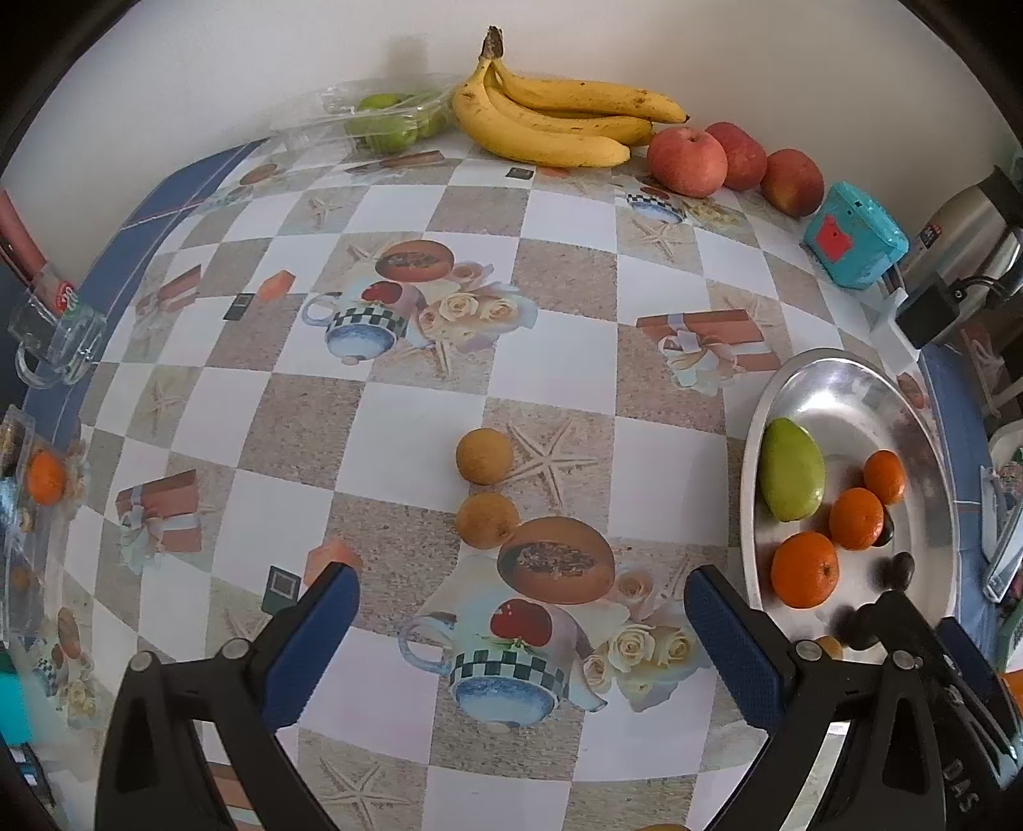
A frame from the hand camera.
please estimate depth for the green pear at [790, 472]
158 mm
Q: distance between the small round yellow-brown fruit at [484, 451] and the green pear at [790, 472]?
147 mm
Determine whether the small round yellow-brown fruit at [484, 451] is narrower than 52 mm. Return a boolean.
true
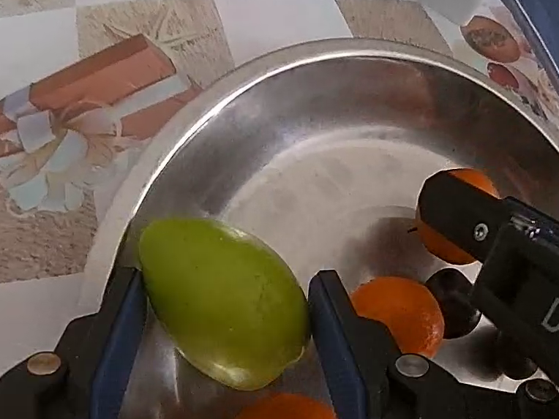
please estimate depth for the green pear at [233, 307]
104 mm
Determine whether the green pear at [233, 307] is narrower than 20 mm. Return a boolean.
false
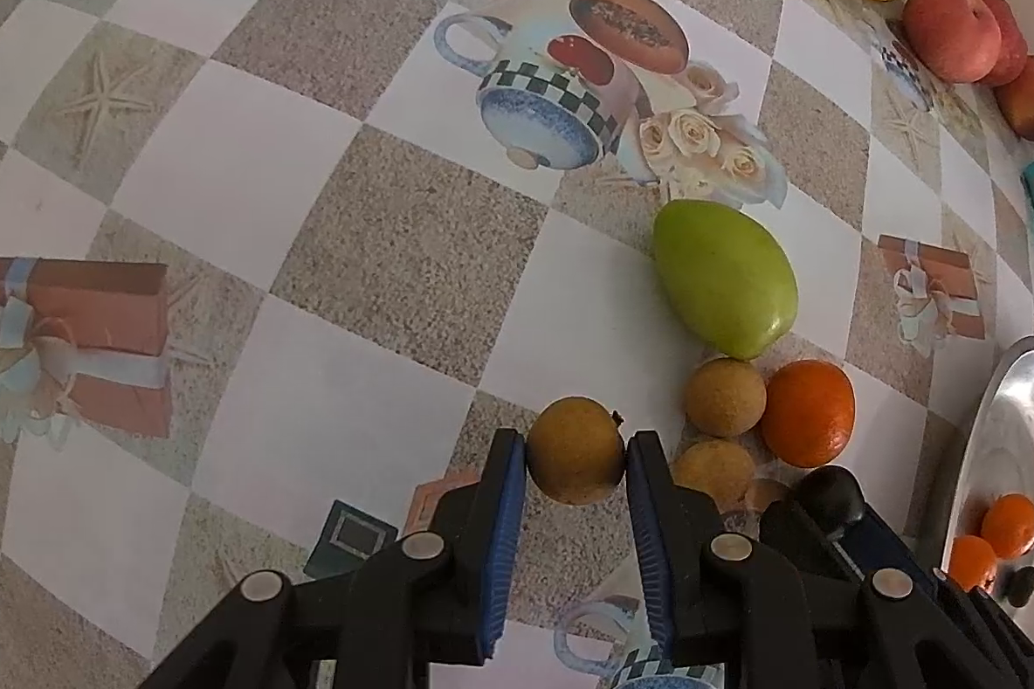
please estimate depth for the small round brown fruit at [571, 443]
121 mm
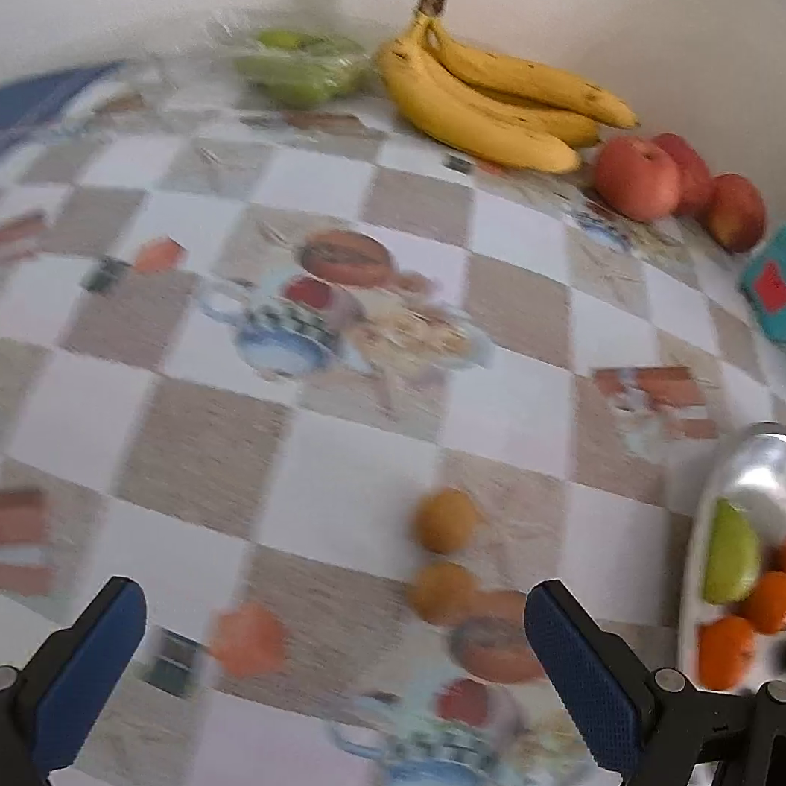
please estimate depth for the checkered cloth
185 mm
